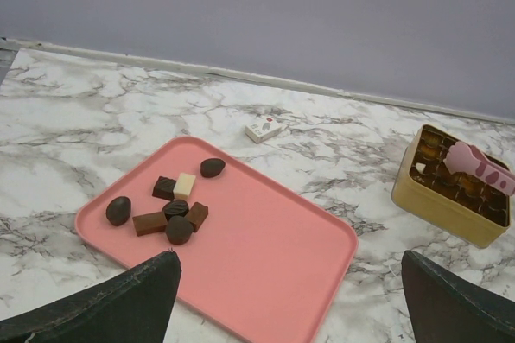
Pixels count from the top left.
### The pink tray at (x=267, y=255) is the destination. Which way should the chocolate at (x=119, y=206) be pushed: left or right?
right

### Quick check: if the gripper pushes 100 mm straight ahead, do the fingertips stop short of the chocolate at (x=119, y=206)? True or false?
true

